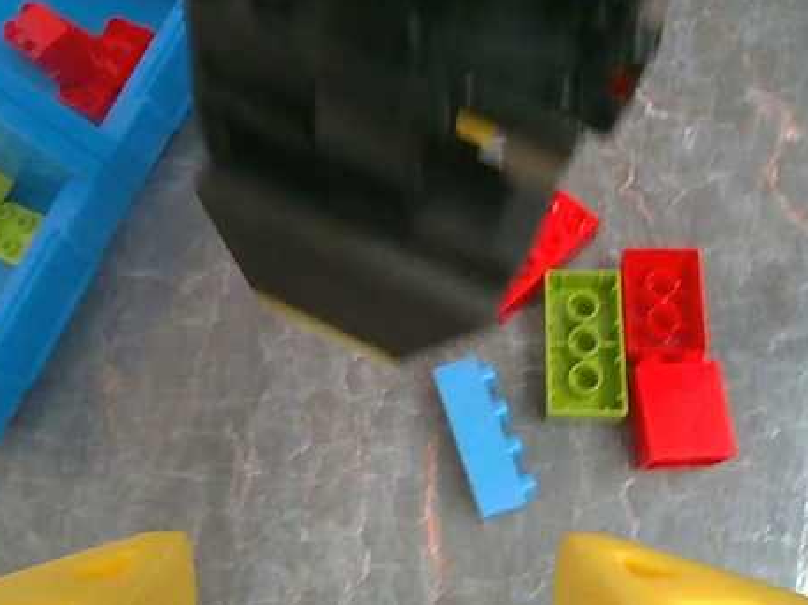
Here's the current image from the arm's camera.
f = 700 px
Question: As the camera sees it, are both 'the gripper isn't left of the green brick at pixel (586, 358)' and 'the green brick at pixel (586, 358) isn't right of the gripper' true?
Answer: no

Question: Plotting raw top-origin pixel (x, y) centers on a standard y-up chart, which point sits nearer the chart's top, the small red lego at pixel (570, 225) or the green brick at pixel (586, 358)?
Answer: the green brick

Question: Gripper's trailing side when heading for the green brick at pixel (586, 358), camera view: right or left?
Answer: left

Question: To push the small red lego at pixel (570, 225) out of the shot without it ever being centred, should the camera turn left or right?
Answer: left

